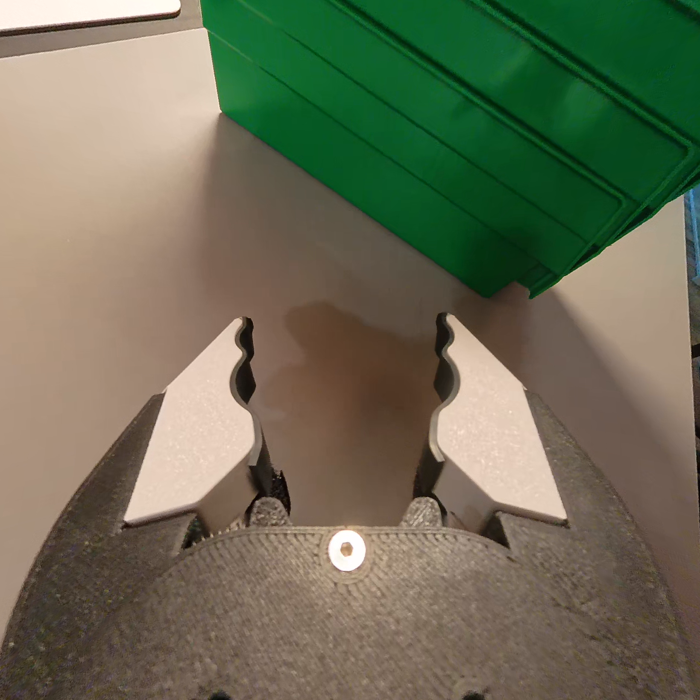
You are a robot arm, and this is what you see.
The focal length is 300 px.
In this image, the depth of the white board at pixel (63, 8) is roughly 232mm.
Comparing the spot at pixel (430, 146) and the spot at pixel (352, 217), the more distant object is the spot at pixel (352, 217).
Between the spot at pixel (315, 292) and the spot at pixel (36, 431), the nearer to the camera turns out to be the spot at pixel (36, 431).
